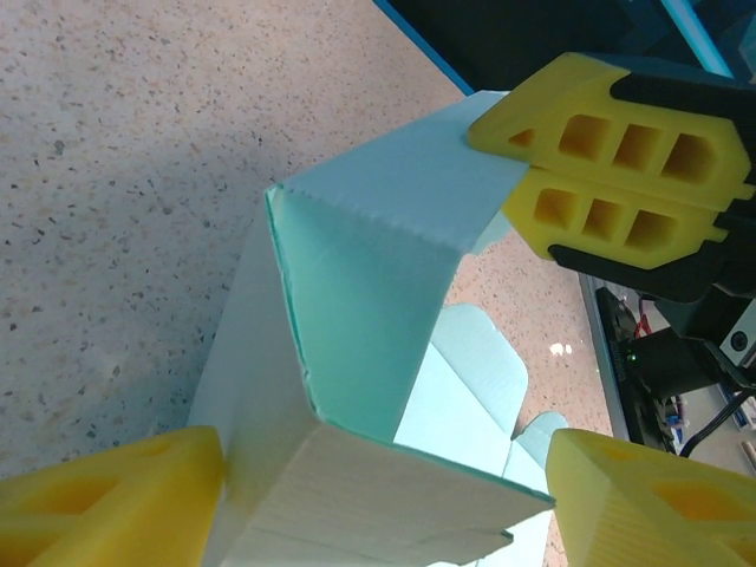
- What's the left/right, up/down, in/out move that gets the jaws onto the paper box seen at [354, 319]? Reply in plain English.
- In the tool frame, the paper box seen at [354, 319] is offset from the fingertips by 0.5 cm to the left, 3.0 cm up and 0.2 cm forward.
